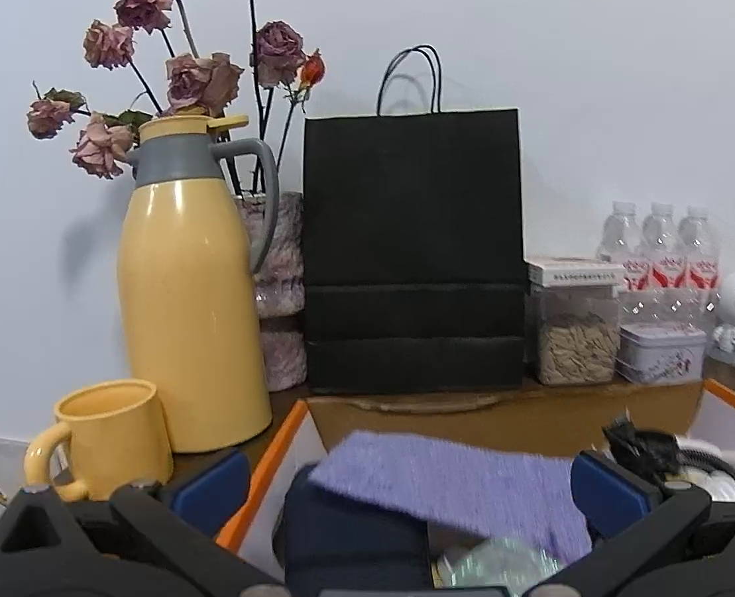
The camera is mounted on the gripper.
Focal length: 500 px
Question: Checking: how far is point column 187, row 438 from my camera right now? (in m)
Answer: 0.416 m

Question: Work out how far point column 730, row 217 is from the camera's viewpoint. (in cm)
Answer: 59.5 cm

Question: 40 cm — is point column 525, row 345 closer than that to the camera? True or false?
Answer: false

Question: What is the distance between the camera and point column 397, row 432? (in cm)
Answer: 35.1 cm

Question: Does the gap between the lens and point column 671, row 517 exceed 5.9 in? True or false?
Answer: false

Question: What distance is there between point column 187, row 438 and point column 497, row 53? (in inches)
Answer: 23.8 in

